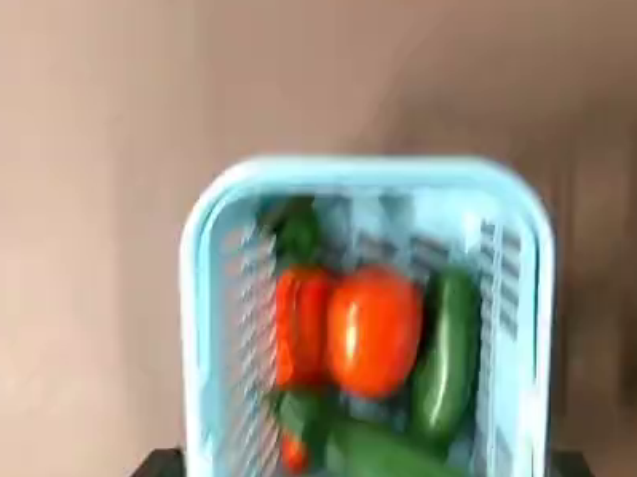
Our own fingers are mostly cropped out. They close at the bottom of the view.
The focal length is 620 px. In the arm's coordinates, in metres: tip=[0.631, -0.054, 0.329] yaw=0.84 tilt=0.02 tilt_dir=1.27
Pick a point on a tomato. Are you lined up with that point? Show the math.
Tomato: pixel (374, 318)
Going straight down, the gripper lands at: (387, 275)
Error right in the picture: about -0.009 m
Error up in the picture: about -0.026 m
Picture right, in the arm's axes = (cos(yaw), sin(yaw)) = (cos(0.84), sin(0.84)) = (0.667, 0.745)
Picture up, in the arm's axes = (-sin(yaw), cos(yaw)) = (-0.745, 0.667)
Move = error right * picture right + error up * picture up = -0.009 * (0.667, 0.745) + (-0.026) * (-0.745, 0.667) = (0.013, -0.024) m
Target = tip + move = (0.631, -0.054) + (0.013, -0.024) = (0.644, -0.078) m
Distance to move = sqrt(0.013^2 + (-0.024)^2) = 0.027 m
Lined up (within 0.02 m)? 0.027 >= 0.02, so no
